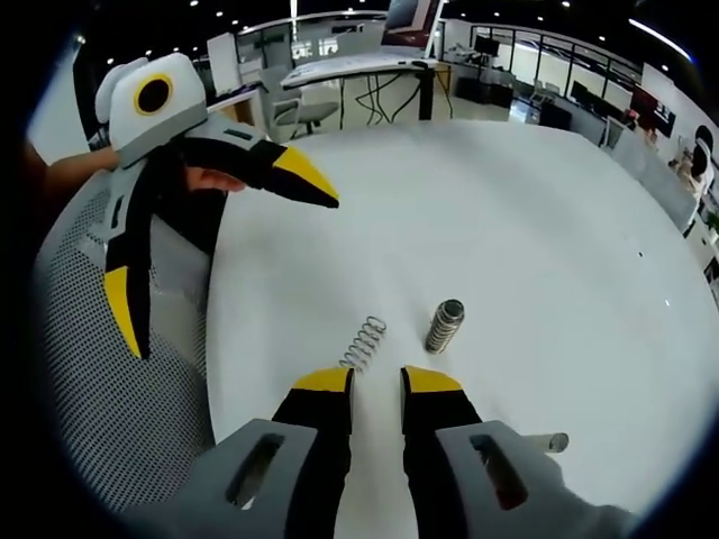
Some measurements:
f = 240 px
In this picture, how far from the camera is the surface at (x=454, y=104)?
334.4 centimetres
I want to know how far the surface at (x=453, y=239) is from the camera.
22.5 centimetres
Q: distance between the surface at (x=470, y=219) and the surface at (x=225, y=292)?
26.4 centimetres
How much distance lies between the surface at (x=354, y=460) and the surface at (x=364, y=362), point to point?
7.1 centimetres
